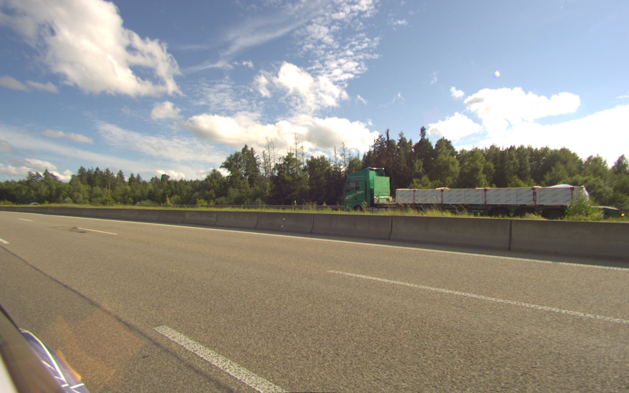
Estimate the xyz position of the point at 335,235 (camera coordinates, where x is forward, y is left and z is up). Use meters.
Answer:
(12.40, -1.00, -1.48)

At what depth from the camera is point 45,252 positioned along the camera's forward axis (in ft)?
31.1

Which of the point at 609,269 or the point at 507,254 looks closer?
the point at 609,269

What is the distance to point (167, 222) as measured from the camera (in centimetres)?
2135

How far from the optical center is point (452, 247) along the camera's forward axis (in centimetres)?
941

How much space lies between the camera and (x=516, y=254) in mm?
8148

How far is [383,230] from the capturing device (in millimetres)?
11232

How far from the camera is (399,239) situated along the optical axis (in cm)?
1072

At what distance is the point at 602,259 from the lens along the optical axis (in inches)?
289

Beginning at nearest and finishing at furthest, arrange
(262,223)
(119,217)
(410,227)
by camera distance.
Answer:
(410,227) → (262,223) → (119,217)

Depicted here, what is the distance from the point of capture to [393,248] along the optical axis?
9300mm

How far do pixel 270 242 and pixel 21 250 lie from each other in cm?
759

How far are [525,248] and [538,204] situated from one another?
1163 centimetres

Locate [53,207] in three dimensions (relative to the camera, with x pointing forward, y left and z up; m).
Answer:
(42.05, 33.00, -1.57)

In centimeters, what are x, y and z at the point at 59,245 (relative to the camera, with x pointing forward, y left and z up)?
(1102, 844, -165)

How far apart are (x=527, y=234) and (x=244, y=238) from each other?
8881 millimetres

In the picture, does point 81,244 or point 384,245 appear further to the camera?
point 81,244

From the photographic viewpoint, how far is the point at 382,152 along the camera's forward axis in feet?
258

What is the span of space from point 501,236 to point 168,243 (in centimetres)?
1040

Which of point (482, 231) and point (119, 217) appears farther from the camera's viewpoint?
point (119, 217)

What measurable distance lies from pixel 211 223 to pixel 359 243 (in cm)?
1058

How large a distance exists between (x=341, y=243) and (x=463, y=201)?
13067 millimetres

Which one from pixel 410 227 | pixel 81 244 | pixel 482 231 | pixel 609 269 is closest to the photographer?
pixel 609 269
